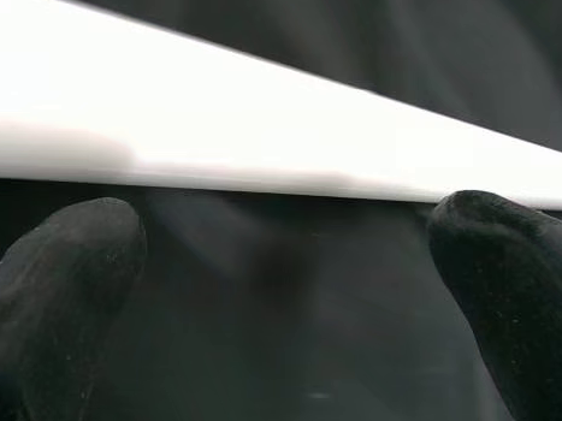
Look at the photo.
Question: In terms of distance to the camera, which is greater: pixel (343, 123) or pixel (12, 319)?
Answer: It's pixel (343, 123).

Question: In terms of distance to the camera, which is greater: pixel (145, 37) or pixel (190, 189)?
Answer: It's pixel (190, 189).

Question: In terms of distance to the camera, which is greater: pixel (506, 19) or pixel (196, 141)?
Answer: It's pixel (506, 19).

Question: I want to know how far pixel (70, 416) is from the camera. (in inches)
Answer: It's about 2.8in away.

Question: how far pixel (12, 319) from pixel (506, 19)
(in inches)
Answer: Straight line: 11.4in.

